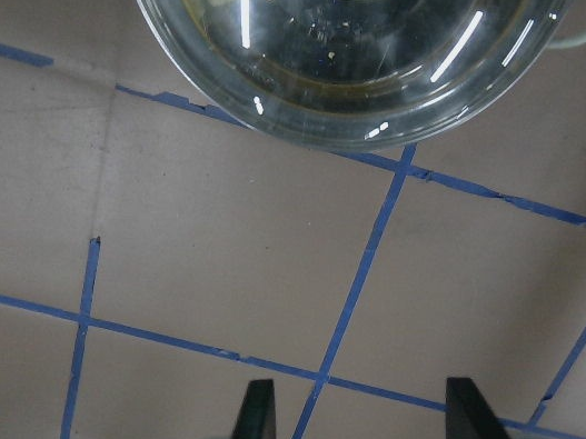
In its own camera frame, must the tool tip rise or drop to point straight at the lid near (329, 77)?
[1] down
[2] up
[2]
How far must the arm move sideways so the gripper is aligned with the lid near (329, 77)? Roughly is fine.
7 mm left
